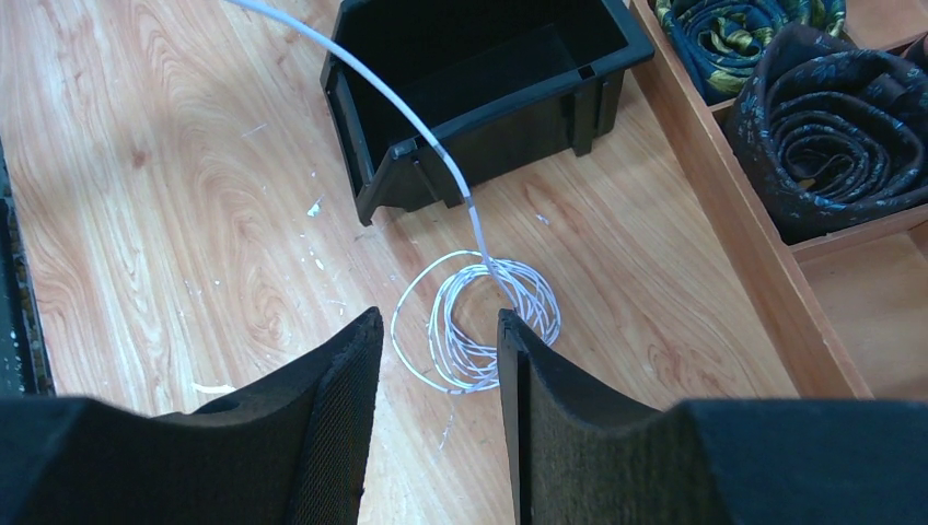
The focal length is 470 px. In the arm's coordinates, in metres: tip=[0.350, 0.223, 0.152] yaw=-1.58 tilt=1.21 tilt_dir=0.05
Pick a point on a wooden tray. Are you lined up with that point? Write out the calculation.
Wooden tray: at (836, 287)
Where the gripper would land, going straight down: (488, 369)
Gap right in the image ≈ 0.191 m
Gap up in the image ≈ 0.038 m
Image right, in the arm's axes = (cos(yaw), sin(yaw)) = (cos(-1.58), sin(-1.58)) = (-0.009, -1.000)
Image up, in the arm's axes = (-sin(yaw), cos(yaw)) = (1.000, -0.009)
Move = gap right · image right + gap up · image up = 0.191 · (-0.009, -1.000) + 0.038 · (1.000, -0.009) = (0.036, -0.191) m
Goal = tip + move = (0.350, 0.223) + (0.036, -0.191) = (0.386, 0.032) m
Length of the move = √(0.036² + (-0.191)²) = 0.194 m
Lined up (within 0.02 m)? 0.194 ≥ 0.02, so no
